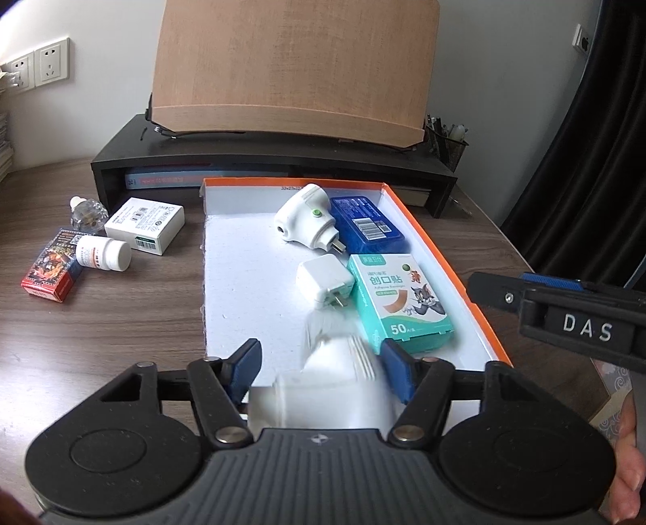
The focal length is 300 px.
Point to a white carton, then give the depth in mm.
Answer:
(145, 224), 272 mm

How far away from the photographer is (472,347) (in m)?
0.243

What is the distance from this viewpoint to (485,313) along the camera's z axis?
1.030 feet

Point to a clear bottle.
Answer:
(87,214)

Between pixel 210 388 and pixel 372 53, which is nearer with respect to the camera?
pixel 210 388

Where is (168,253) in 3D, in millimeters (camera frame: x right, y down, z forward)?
(-160, -24, 286)

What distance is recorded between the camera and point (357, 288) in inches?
10.64

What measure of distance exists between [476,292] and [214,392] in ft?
0.454

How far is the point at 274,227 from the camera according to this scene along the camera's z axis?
0.340m

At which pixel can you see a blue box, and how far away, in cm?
[365,224], 32.2 cm

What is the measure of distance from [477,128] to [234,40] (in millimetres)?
549

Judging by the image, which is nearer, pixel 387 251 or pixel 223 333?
pixel 223 333

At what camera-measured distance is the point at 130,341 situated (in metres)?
0.209

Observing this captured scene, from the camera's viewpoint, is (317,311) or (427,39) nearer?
(317,311)

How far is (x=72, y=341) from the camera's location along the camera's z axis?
19.1 cm

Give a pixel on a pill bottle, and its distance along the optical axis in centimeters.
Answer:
(103, 253), 23.2 centimeters

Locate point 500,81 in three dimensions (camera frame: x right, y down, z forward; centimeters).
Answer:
(39.9, -43.6, 48.0)

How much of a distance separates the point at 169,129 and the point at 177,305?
0.739 feet

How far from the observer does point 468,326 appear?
0.249 metres

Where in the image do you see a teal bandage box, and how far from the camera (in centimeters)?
(400,307), 24.8 centimeters

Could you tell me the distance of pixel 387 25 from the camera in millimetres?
307

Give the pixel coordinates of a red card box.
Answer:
(51, 275)

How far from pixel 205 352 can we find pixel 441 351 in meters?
0.206
